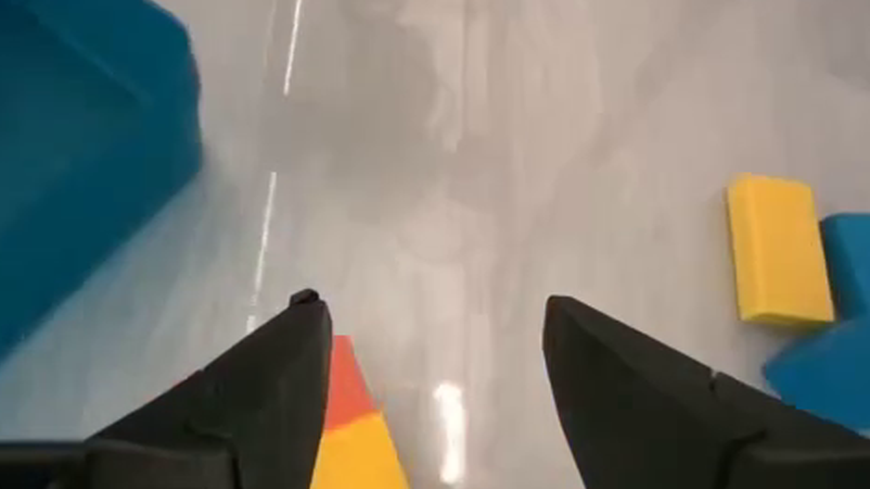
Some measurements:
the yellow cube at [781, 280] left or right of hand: right
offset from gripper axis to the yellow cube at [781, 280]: right by 6 inches; down by 2 inches
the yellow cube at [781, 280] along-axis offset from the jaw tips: 4 inches
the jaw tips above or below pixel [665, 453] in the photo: above
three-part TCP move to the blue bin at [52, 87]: left by 6 inches; up by 1 inch; forward by 7 inches
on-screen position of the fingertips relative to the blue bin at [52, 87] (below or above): below
